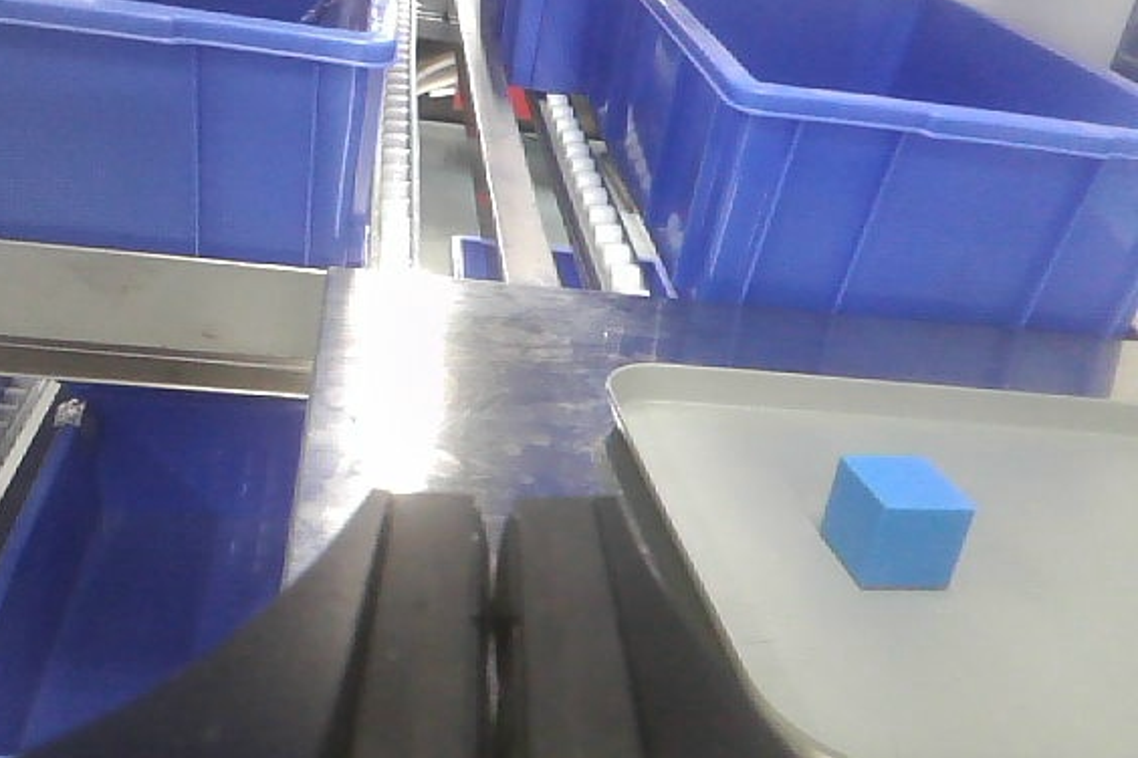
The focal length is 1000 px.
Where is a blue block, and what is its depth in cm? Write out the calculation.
Pixel: (898, 519)
Edge pixels: (895, 588), (900, 455)
Size in the image = √((900 - 895)² + (588 - 455)²) = 133 px
True size ≈ 4.8 cm
Distance from the camera = focal length × true size / size in the image = 1000 × 4.8 / 133 = 36.1 cm
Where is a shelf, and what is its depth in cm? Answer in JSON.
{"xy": [89, 299], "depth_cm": 58.9}
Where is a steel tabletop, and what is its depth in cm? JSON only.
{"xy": [452, 390], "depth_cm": 46.5}
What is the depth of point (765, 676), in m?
0.314
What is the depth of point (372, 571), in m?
0.096
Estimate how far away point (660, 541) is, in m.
0.376
